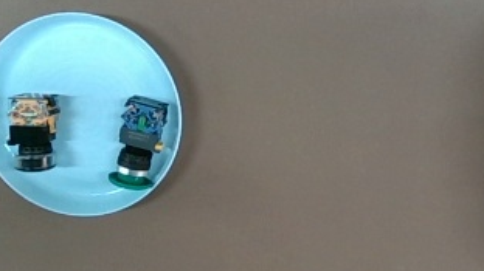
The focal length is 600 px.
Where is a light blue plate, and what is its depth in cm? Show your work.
Location: (79, 58)
Endpoints: (78, 13), (78, 216)
Size in the image = 216 - 13 = 203 px
Real size ~ 18.4 cm
Distance from the camera = focal length * real size / size in the image = 600 * 18.4 / 203 = 54.4 cm
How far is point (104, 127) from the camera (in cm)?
54.8
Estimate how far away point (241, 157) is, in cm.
55.1
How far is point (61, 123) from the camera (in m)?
0.549
